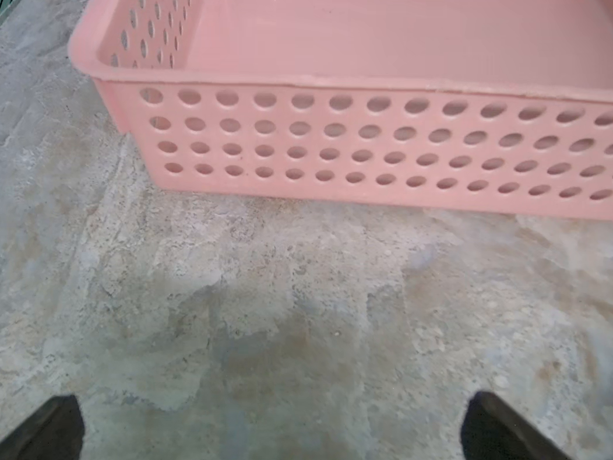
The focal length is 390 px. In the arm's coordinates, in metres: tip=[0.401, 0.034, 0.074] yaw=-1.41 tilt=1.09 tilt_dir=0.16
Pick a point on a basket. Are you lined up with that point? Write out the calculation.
Basket: pixel (444, 147)
Where the gripper would land if it went straight down: (270, 439)
Offset right in the image ≈ 0.077 m
Offset up in the image ≈ 0.097 m
Image right, in the arm's axes = (cos(yaw), sin(yaw)) = (cos(-1.41), sin(-1.41)) = (0.160, -0.987)
Image up, in the arm's axes = (-sin(yaw), cos(yaw)) = (0.987, 0.160)
Move = offset right × image right + offset up × image up = 0.077 × (0.160, -0.987) + 0.097 × (0.987, 0.160) = (0.108, -0.060) m
Goal = tip + move = (0.401, 0.034) + (0.108, -0.060) = (0.509, -0.026) m
Distance to move = √(0.108² + (-0.060)²) = 0.124 m
Lined up (within 0.02 m)? 0.124 ≥ 0.02, so no
